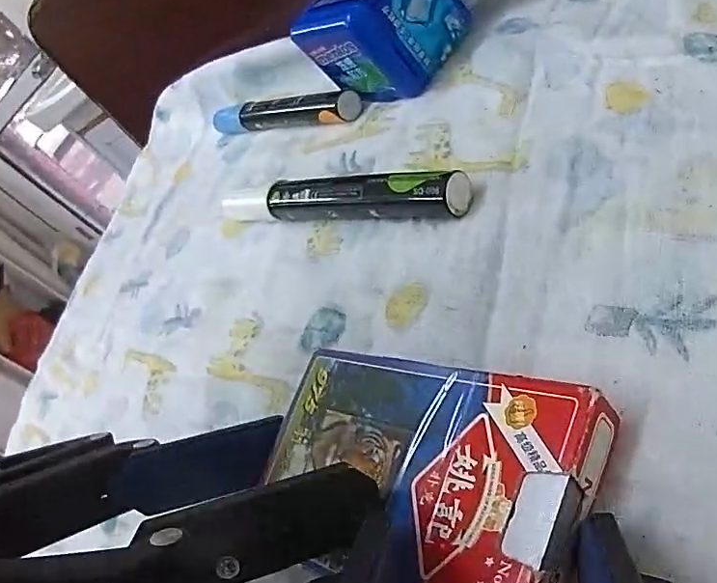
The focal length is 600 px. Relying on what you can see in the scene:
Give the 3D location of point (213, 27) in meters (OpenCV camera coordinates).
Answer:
(-0.098, -0.167, 0.346)

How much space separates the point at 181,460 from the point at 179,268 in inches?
6.44

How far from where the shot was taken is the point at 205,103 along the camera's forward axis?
390 millimetres

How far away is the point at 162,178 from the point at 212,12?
120 mm

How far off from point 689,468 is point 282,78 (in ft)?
1.020

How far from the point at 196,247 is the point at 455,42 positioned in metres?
0.161

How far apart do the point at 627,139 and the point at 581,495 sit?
0.372 ft

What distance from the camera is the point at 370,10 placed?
22.5 centimetres

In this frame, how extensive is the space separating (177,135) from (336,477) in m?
0.358

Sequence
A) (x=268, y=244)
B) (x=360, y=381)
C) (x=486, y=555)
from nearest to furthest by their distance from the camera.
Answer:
(x=486, y=555) → (x=360, y=381) → (x=268, y=244)

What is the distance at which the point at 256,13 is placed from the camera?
0.326 m

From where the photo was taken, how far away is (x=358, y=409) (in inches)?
5.73

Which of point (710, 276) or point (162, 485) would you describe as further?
point (162, 485)

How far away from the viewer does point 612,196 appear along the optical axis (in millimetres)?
157

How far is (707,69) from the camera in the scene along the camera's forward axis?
0.530 feet

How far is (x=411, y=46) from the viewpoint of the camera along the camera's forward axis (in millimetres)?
240

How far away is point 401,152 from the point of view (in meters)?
0.232

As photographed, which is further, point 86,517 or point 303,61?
point 303,61

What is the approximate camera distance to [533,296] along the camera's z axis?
15.4cm

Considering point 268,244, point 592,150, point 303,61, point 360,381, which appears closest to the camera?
point 360,381

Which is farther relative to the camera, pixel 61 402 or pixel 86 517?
pixel 61 402

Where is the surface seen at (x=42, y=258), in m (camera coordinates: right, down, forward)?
(-1.223, -0.165, 2.067)

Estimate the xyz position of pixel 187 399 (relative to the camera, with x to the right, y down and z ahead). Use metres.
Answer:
(-0.070, 0.041, 0.231)
